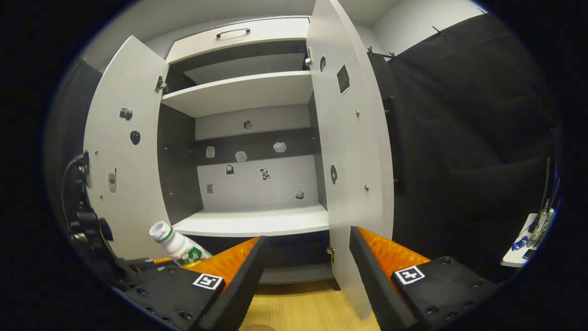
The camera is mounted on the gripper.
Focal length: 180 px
- What's the depth to the cabinet seen at (250, 177)?
- 80.9 cm
- Okay, pixel (273, 180) versus pixel (322, 276): which one's closer to the camera?
- pixel (322, 276)
- What's the depth of pixel (317, 222) in this frame?
- 52.0 cm
- Find how much deeper pixel (407, 44) is than pixel (439, 173) in this image.
- 42.6 cm
